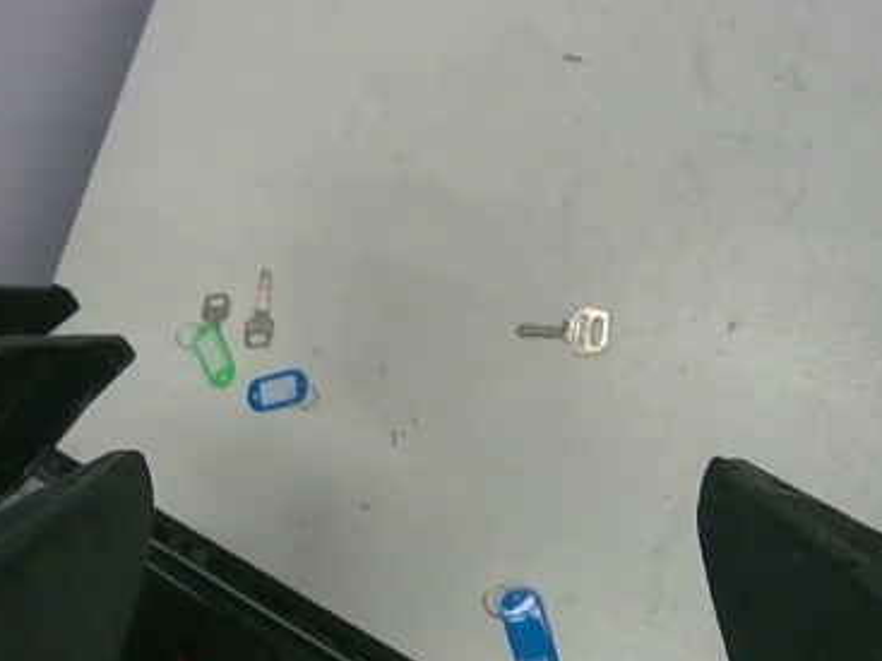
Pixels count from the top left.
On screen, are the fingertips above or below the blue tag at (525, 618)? The fingertips appear above the blue tag at (525, 618) in the shot.
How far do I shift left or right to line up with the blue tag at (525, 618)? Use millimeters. From here, 45 mm to the right.
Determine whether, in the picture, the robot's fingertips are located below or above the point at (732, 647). In the picture, the robot's fingertips are above the point at (732, 647).
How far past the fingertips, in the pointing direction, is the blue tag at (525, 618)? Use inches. Looks like 5.0 in.
